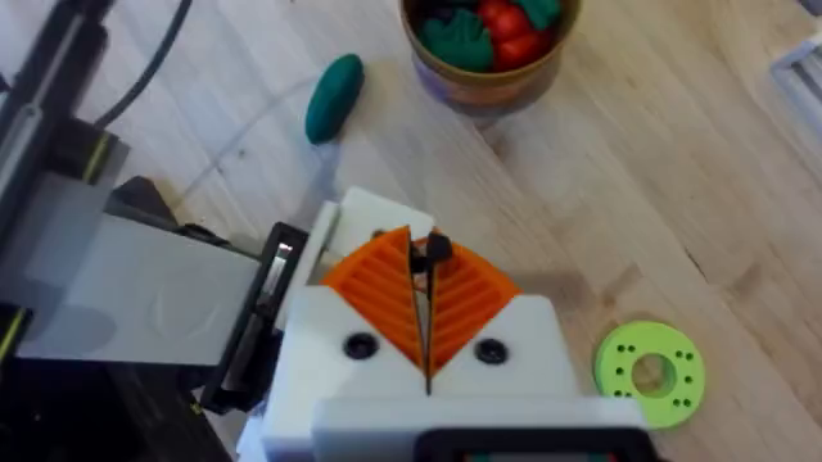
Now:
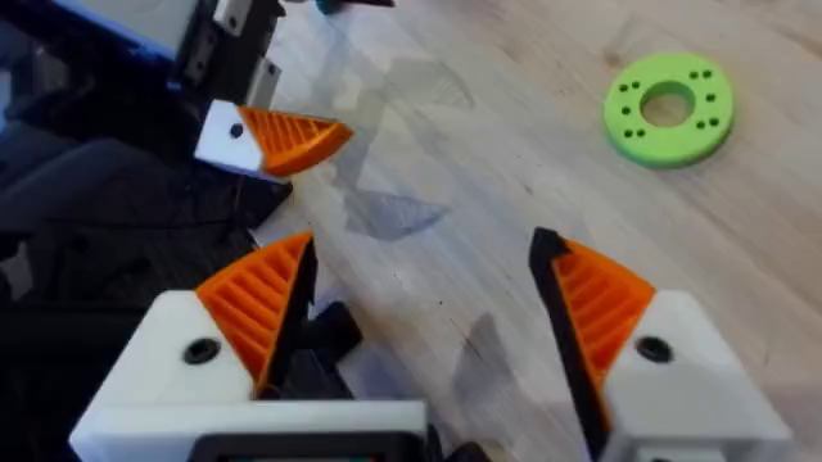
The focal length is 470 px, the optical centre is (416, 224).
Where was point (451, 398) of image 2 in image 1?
out of view
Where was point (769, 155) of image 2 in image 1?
[714, 429]
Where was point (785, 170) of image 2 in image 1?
[723, 444]
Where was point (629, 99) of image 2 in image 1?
[624, 360]
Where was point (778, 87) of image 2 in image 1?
[732, 371]
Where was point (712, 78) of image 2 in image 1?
[692, 361]
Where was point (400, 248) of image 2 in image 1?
hidden
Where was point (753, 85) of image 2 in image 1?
[714, 363]
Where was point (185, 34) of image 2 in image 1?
[228, 347]
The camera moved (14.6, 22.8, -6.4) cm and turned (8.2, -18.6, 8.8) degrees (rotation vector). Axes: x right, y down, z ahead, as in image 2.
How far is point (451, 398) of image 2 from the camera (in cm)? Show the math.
In image 1: out of view, so can't triangulate
Estimated depth ≈ 38.9 cm
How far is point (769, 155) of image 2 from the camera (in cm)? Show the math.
In image 1: (714, 429)
Lens distortion: small
Without the rotation = (714, 429) rotated by (-8.2, 18.6, -8.8) degrees = (1099, 526)
Parallax in y = 526 - 155 = 371 px
Pixels from centre = 526 - 224 = 302 px
Depth = (focal length × move down - pixels from centre × move ahead) / parallax = (470 × 22.8 - 302 × (-6.4)) / 371 = (10716 - (-1932.8)) / 371 = 12648.8 / 371 = 34.1 cm
